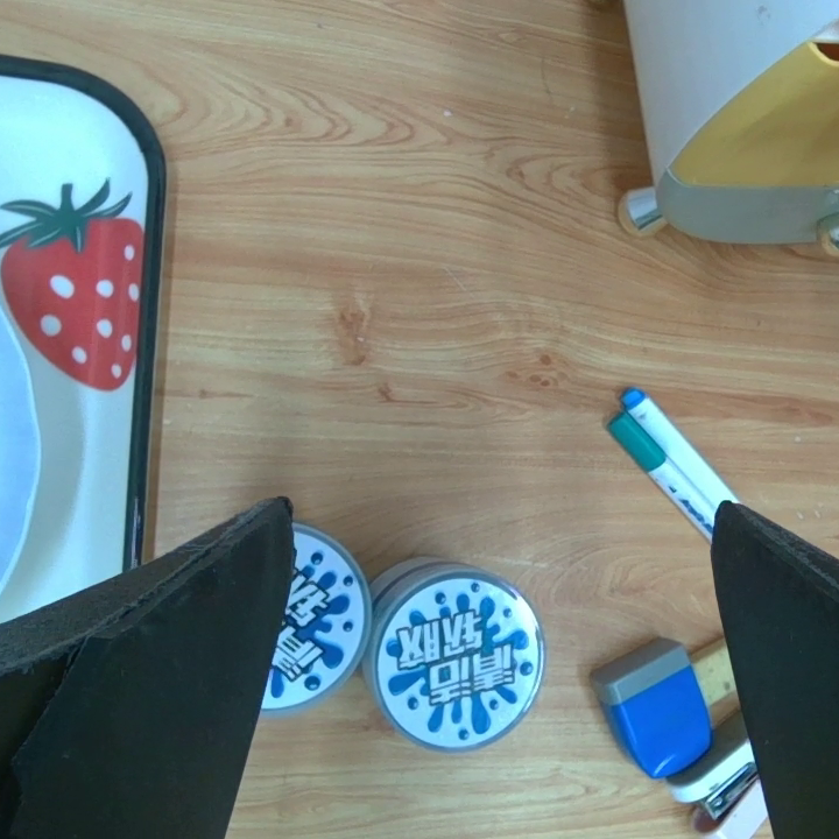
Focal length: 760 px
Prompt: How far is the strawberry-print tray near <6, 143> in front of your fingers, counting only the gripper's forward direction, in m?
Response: 0.197 metres

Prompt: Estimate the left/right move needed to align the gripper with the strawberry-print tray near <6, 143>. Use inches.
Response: 7.9 inches left

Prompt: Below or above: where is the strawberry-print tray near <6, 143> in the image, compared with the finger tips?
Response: above

